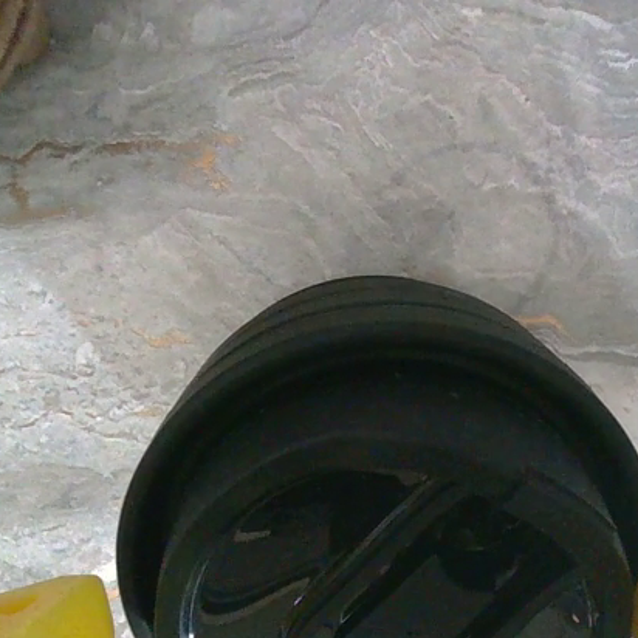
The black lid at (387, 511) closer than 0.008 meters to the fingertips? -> nope
